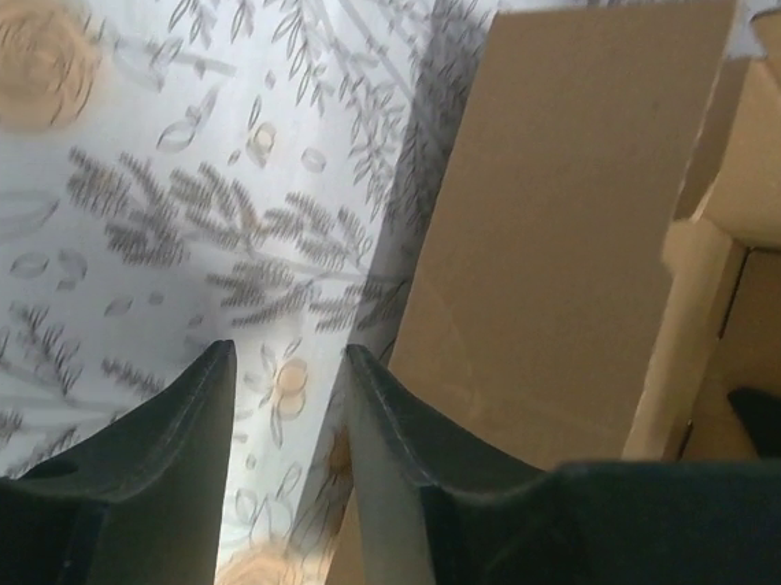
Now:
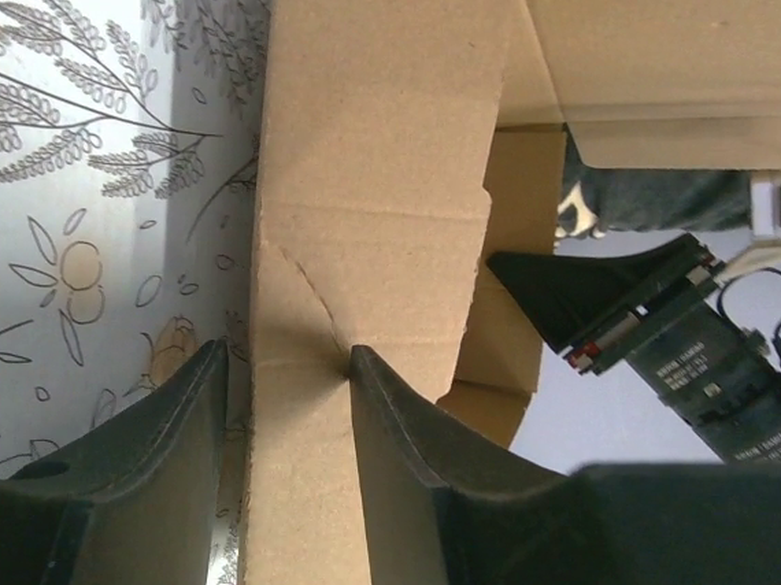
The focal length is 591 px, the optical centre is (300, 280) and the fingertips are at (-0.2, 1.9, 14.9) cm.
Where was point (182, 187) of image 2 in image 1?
[382, 320]
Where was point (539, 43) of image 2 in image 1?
out of view
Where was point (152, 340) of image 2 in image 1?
[337, 432]
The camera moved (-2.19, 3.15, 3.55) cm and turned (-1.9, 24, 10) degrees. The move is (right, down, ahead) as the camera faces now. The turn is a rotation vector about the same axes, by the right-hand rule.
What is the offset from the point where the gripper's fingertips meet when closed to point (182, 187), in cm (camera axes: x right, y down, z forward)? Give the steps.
Same point in image 1: (382, 320)
Lens distortion: small
Corrected for the turn = (382, 320) rotated by (1.9, -24, -10) degrees = (135, 308)
Disparity in y = 308 − 187 = 121 px
Pixels from centre = 308 − 280 = 28 px
Depth = (focal length × move down − pixels from centre × move ahead) ÷ disparity = (591 × 3.15 − 28 × 3.55) ÷ 121 = (1861.65 − 99.4) ÷ 121 = 1762.25 ÷ 121 = 14.6 cm
Right of the camera = (x − centre x) × depth ÷ focal length = (182 − 300) × 14.6 ÷ 591 = -2.9 cm
Down from the camera = (y − centre y) × depth ÷ focal length = (187 − 280) × 14.6 ÷ 591 = -2.3 cm
Offset = (right, down, depth) − fingertips = (-2.9, -2.3, 14.6) − (-0.2, 1.9, 14.9) = (-2.7, -4.2, -0.3) cm
Between the fingers? no
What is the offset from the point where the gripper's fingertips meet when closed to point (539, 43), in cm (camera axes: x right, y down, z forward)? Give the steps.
Same point in image 1: out of view, so can't triangulate
Depth by eye ≈ 27.5 cm
Right of the camera ≈ 11.2 cm
Down from the camera ≈ -11.2 cm
Offset = (right, down, depth) − fingertips = (11.2, -11.2, 27.5) − (-0.2, 1.9, 14.9) = (11.4, -13.1, 12.6) cm
Between the fingers? no
